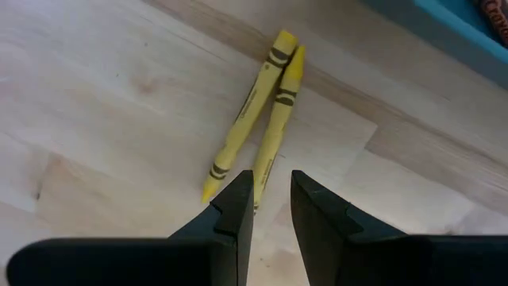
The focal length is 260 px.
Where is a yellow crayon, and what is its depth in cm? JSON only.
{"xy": [284, 44], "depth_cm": 11.3}
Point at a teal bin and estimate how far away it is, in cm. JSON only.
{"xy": [471, 48], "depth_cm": 11.1}
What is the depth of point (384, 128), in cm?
12.8
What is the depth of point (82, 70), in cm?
12.2
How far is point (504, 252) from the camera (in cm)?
3.5
